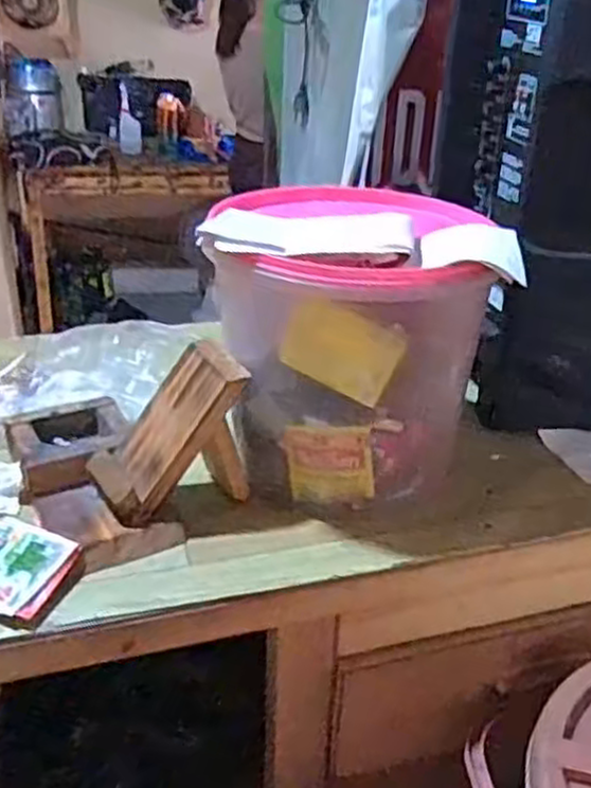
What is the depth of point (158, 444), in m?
0.630
